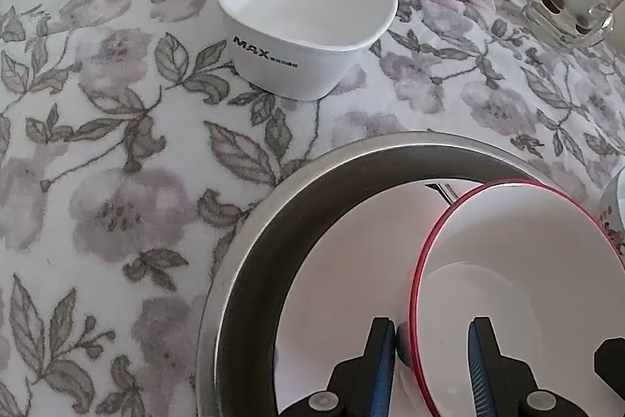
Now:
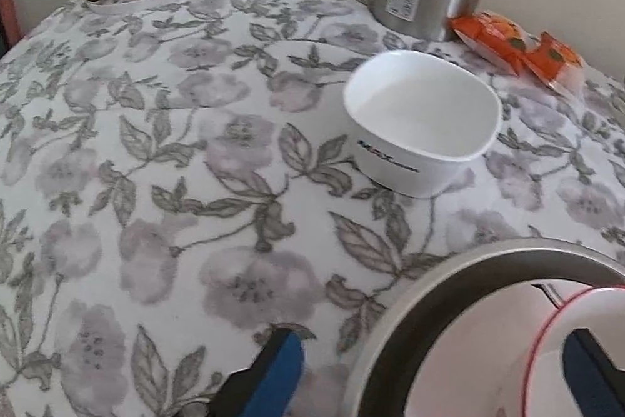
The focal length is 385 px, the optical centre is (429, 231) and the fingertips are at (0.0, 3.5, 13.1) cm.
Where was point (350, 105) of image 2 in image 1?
[226, 1]
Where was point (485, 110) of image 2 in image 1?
[378, 2]
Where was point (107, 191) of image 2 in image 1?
out of view
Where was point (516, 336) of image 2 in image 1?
[406, 245]
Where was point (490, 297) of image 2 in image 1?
[372, 200]
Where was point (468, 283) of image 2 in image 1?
[347, 186]
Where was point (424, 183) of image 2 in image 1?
[308, 83]
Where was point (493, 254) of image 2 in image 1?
[376, 149]
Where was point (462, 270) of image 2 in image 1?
[337, 169]
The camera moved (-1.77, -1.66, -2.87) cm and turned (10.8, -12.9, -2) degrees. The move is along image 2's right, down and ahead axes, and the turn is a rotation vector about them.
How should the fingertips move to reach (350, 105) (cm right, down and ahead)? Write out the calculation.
Match in image 1: (226, 1)
Lens distortion: too large to triangulate
Estimated depth ≈ 24.6 cm
Right of the camera ≈ -5.3 cm
Down from the camera ≈ -8.5 cm
Offset = (right, down, depth) - fingertips = (-5.3, -8.5, 24.6) - (0.0, 3.5, 13.1) = (-5.3, -12.0, 11.5) cm
Would the fingertips close on that exact spot? no
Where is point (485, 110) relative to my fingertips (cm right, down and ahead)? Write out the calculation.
Match in image 1: (378, 2)
Lens distortion: too large to triangulate
Estimated depth ≈ 28.1 cm
Right of the camera ≈ 4.3 cm
Down from the camera ≈ -9.2 cm
Offset = (right, down, depth) - fingertips = (4.3, -9.2, 28.1) - (0.0, 3.5, 13.1) = (4.3, -12.7, 15.0) cm
Would the fingertips close on that exact spot? no
